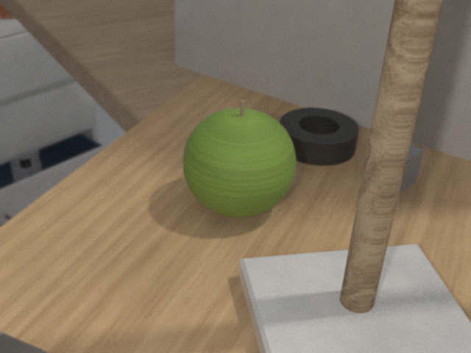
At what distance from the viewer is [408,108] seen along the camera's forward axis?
9.73 inches

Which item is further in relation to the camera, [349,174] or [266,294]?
[349,174]

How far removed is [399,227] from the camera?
39.8cm

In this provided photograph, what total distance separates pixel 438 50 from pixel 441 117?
0.054 meters

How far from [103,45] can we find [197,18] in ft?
0.449

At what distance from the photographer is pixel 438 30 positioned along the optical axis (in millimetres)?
449

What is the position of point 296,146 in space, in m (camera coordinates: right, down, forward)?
(0.046, -0.023, 0.460)

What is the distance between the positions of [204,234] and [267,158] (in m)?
0.065

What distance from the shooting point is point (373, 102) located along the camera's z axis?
505mm

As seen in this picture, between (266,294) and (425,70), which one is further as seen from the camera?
(266,294)

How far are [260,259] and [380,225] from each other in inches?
3.37

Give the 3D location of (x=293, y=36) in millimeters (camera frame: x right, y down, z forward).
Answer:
(50, -122, 523)

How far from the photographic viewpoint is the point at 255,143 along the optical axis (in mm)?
361

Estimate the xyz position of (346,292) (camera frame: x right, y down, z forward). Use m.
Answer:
(0.057, 0.059, 0.306)

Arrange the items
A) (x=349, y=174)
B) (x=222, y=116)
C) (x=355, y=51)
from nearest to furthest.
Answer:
(x=222, y=116), (x=349, y=174), (x=355, y=51)

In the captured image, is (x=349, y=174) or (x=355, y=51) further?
(x=355, y=51)

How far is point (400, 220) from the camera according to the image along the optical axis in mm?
405

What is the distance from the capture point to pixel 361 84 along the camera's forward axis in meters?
0.505

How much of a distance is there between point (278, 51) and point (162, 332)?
30.7cm

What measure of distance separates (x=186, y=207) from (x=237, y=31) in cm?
21.8

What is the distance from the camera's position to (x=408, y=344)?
11.52 inches

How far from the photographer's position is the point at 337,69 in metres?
0.512

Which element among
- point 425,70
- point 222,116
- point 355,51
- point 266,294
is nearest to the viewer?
point 425,70
